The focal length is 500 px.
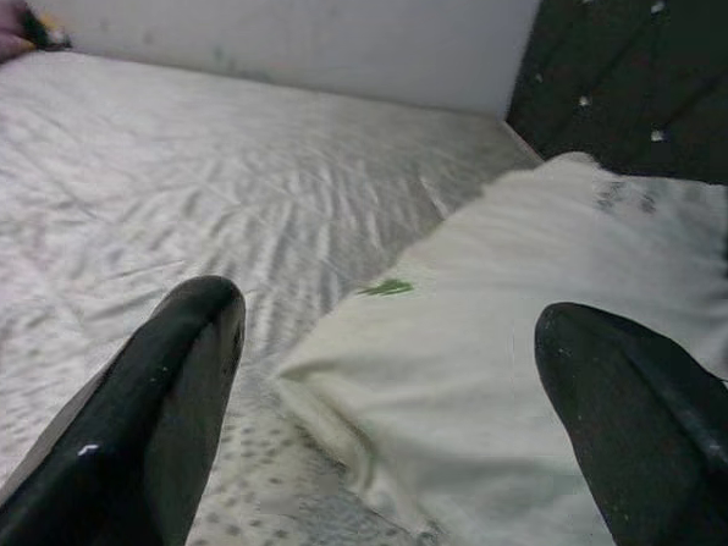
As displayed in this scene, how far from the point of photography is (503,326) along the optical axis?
0.367 meters

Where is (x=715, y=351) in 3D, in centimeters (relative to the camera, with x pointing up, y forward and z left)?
(-5.9, 37.2, -26.5)

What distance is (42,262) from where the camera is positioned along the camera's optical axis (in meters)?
0.563

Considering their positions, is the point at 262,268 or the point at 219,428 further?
the point at 262,268

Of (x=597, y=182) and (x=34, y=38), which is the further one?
(x=34, y=38)

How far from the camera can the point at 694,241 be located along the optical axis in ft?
1.655

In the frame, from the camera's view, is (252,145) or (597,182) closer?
(597,182)

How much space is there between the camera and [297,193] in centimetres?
82.6

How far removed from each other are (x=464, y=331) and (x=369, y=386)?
8.2 cm

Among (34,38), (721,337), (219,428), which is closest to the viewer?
(219,428)

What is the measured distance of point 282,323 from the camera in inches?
21.33

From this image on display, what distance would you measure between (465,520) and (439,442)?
0.052 metres

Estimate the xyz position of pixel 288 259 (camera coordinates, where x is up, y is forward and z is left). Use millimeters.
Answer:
(18, 653, 99)

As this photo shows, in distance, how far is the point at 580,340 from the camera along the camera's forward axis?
8.8cm

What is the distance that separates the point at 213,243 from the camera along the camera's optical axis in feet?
2.143

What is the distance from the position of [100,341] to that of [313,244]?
0.304m

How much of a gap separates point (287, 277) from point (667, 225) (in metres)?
0.423

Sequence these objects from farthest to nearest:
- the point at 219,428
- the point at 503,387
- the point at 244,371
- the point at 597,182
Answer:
the point at 597,182 > the point at 244,371 > the point at 503,387 > the point at 219,428

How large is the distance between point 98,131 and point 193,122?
7.34 inches

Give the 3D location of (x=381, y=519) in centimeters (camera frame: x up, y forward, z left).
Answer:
(-18.6, 37.0, -1.3)

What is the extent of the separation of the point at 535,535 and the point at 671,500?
0.273 meters

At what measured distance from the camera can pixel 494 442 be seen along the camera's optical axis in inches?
12.51

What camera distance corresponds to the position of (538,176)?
25.87 inches
